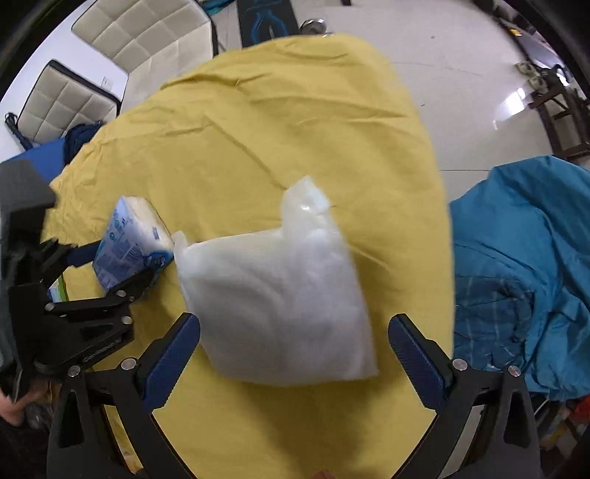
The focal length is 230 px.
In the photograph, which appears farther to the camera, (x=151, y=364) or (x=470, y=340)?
(x=470, y=340)

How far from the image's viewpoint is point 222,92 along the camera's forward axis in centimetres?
14.7

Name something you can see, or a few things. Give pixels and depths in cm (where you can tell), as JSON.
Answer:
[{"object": "teal blanket", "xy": [523, 258]}, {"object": "yellow cloth", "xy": [277, 129], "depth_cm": 14.1}]

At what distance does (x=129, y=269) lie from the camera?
0.517 feet

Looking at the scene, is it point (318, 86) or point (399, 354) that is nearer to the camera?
point (399, 354)

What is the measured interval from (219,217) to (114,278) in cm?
12.1

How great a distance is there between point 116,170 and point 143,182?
55mm

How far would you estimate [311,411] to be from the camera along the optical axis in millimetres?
159

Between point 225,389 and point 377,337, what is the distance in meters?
0.141

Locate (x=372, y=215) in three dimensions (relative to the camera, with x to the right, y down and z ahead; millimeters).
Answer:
(50, -21, 134)

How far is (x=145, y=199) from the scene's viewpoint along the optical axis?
164 millimetres

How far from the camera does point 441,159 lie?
29.10 inches

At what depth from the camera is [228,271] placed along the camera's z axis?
11.5 centimetres

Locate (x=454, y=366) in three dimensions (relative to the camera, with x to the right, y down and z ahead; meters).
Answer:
(0.059, 0.042, 0.058)

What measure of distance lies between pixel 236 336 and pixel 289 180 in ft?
0.337

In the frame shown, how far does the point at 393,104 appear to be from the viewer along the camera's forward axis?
0.127 meters

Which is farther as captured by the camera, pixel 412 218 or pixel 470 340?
pixel 470 340

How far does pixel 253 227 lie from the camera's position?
0.149 metres
